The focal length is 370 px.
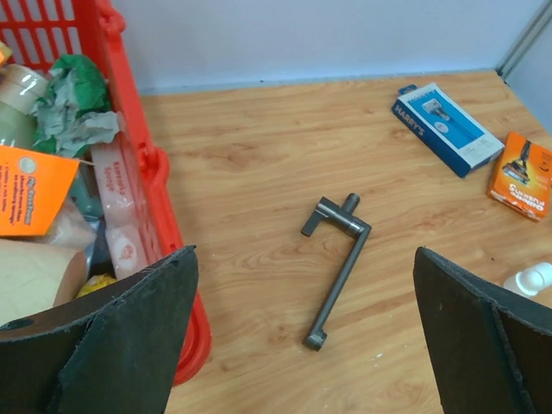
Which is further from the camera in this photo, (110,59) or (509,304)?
(110,59)

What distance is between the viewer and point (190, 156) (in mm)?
574

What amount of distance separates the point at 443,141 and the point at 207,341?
577mm

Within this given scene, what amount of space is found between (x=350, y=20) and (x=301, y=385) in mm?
594

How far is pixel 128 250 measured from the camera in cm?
32.8

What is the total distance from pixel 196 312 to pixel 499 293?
0.510 feet

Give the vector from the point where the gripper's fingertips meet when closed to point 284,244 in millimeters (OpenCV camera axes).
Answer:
(0, 33, 364)

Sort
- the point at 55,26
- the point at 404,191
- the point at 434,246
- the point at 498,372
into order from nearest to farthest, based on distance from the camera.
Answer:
the point at 498,372 < the point at 55,26 < the point at 434,246 < the point at 404,191

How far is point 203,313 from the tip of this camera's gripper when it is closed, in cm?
8.8

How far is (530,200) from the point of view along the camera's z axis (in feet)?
1.964

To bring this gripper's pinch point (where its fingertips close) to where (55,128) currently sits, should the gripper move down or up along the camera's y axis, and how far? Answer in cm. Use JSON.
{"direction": "up", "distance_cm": 9.4}

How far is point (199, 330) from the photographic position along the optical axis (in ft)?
0.664

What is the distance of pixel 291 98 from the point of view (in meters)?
0.681

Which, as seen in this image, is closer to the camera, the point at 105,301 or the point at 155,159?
the point at 105,301

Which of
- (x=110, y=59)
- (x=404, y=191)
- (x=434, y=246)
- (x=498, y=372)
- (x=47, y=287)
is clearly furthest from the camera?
(x=404, y=191)

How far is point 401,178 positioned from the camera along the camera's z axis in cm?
61.2

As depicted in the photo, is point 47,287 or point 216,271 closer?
point 47,287

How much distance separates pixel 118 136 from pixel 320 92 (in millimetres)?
428

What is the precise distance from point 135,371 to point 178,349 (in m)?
0.032

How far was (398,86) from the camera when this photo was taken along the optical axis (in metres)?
0.753

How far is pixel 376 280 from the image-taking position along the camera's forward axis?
1.644 ft

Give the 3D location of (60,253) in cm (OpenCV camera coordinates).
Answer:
(-15.0, 3.2, 27.2)

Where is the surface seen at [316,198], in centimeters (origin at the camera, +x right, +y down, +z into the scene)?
(6.3, -1.2, 56.4)

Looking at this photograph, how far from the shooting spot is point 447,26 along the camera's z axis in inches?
28.64

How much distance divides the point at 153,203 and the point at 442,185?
1.714 ft

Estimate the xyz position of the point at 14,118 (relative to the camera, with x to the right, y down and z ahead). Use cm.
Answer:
(-24.2, -8.2, 36.6)

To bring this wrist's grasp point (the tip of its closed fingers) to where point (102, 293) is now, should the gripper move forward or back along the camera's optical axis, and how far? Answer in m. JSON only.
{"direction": "back", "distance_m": 0.052}
